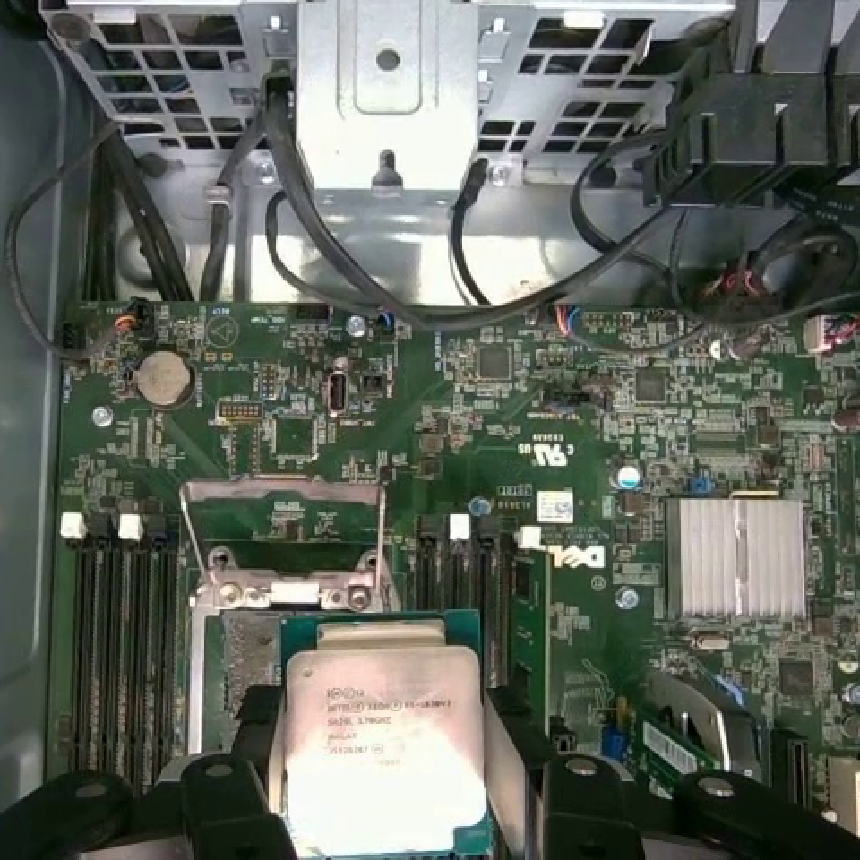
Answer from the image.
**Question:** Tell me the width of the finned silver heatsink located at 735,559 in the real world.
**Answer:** ~4.6 cm

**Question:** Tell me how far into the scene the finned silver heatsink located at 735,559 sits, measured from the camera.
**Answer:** ~24.7 cm

